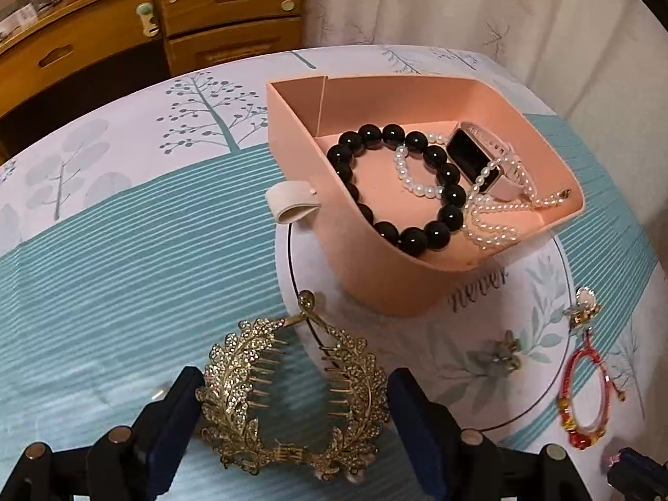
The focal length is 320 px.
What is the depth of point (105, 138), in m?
0.191
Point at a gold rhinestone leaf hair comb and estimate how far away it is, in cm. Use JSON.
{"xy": [294, 406], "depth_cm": 12.7}
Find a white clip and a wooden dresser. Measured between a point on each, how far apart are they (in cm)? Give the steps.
White clip: at (294, 199), depth ≈ 13.1 cm
Wooden dresser: at (89, 58), depth ≈ 43.8 cm
Gap in the image plane ≈ 65.4 cm
Depth gap = 43.8 − 13.1 = 30.7 cm
Distance = √(gap in the image plane² + depth gap²) = √(65.4² + 30.7²) = 72.2 cm
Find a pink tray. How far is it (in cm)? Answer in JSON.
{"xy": [309, 150], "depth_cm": 12.2}
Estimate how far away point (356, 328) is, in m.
0.141
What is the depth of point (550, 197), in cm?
15.7
